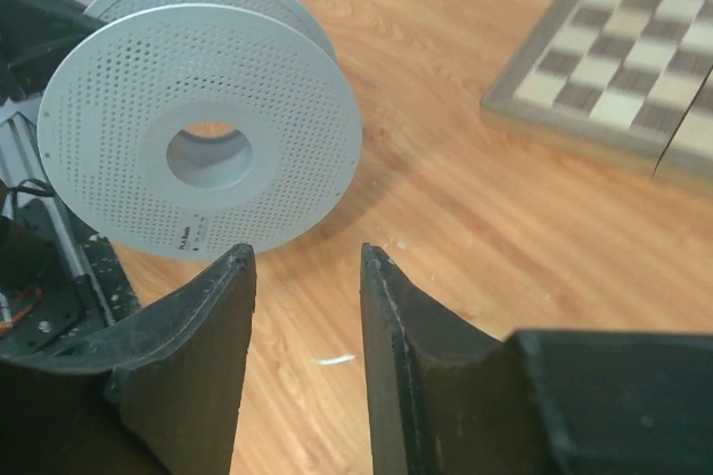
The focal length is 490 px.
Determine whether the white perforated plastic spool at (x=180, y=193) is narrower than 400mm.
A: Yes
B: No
A
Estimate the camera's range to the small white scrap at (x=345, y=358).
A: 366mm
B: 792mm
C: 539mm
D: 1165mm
A
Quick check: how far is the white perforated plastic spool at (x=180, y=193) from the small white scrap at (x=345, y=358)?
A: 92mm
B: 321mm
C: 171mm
C
